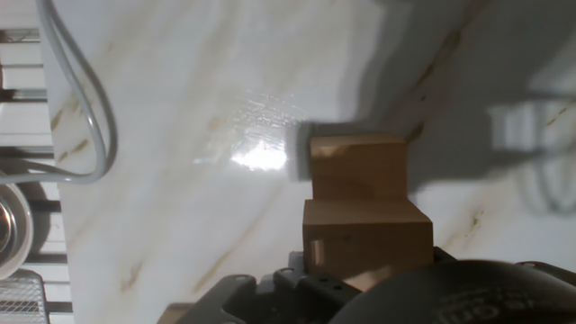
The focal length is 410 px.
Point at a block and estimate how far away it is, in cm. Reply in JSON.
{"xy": [358, 161], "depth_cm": 25.4}
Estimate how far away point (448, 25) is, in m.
0.293
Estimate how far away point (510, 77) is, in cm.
29.8
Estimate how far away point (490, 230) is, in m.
0.320
